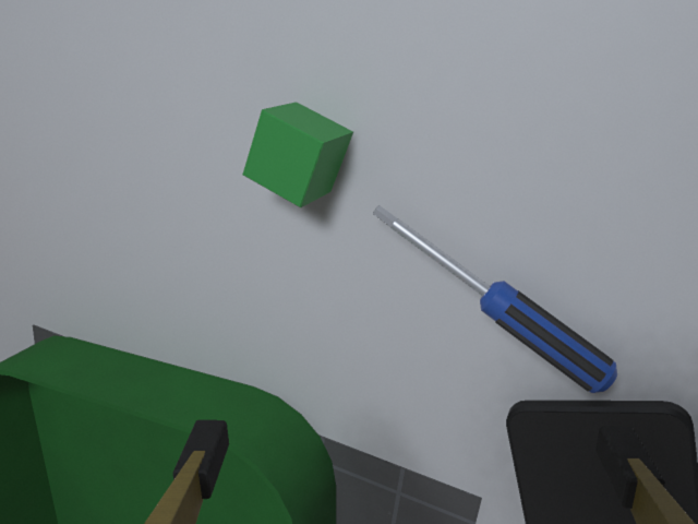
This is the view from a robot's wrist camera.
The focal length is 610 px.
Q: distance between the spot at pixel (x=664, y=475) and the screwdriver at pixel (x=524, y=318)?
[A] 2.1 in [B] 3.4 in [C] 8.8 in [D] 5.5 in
B
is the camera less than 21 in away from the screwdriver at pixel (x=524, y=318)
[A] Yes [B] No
A
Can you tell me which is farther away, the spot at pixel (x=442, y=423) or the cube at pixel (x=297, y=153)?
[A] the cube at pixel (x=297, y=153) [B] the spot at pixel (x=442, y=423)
B
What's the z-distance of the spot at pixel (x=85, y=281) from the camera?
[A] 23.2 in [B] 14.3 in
B
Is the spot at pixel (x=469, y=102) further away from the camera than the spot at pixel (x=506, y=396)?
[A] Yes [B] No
B
